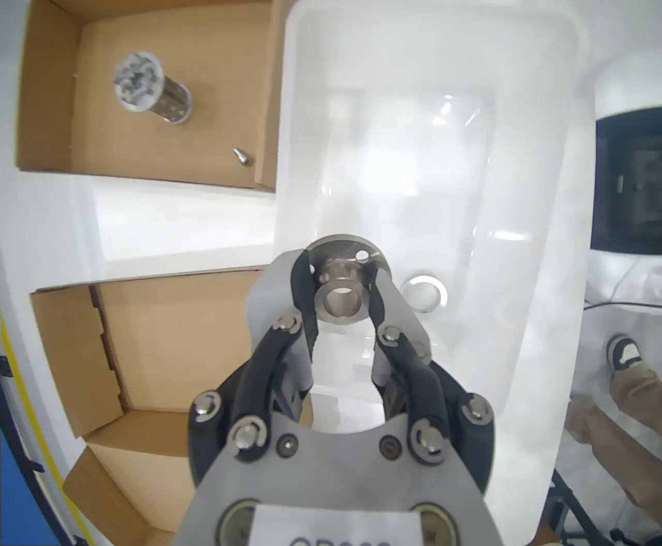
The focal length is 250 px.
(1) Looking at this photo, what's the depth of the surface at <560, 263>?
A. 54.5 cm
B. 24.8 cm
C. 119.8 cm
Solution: B.
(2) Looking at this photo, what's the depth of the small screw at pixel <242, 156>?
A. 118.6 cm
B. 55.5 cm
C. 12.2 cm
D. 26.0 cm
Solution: D.
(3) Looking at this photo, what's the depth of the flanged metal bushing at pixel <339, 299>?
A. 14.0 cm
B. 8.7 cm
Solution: A.
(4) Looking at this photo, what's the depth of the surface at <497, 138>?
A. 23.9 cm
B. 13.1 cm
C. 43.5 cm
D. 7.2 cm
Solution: A.
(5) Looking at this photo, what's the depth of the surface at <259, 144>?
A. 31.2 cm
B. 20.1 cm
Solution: B.
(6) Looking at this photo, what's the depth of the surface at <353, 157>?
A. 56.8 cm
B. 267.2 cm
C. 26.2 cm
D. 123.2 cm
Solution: C.
